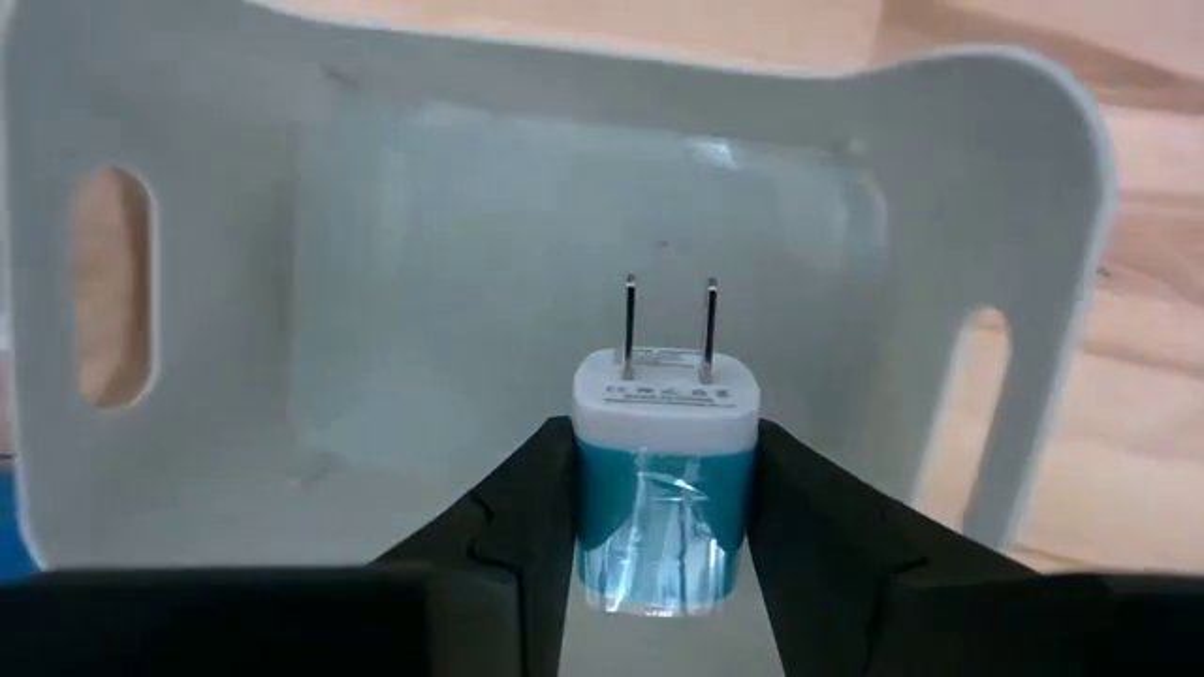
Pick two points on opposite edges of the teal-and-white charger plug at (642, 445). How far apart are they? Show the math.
Real span ≈ 2.6 cm
Opposite edges: (578, 443), (753, 451)
Apparent span = sqrt((753 - 578)^2 + (451 - 443)^2) = 175 px
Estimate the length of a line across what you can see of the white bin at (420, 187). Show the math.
Real span ≈ 19.6 cm
Opposite edges: (12, 283), (1090, 283)
Apparent span = 1090 - 12 = 1078 px
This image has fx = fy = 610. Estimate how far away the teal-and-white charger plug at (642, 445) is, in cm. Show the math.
Distance from the camera = focal length * real span / apparent span = 610 * 2.6 / 175 = 9.1 cm
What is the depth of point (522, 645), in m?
0.063
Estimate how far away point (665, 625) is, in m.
0.200
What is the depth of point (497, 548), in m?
0.062
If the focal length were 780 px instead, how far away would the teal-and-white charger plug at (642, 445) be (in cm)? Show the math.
Distance from the camera = focal length * real span / apparent span = 780 * 2.6 / 175 = 11.6 cm
